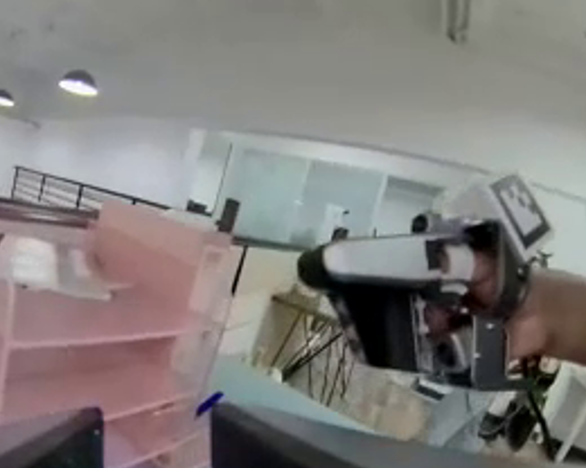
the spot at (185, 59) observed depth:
4.263 m
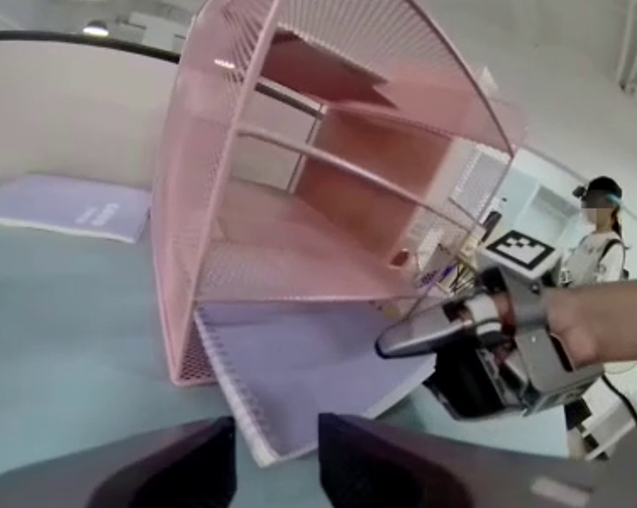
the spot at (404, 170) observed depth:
0.298 m
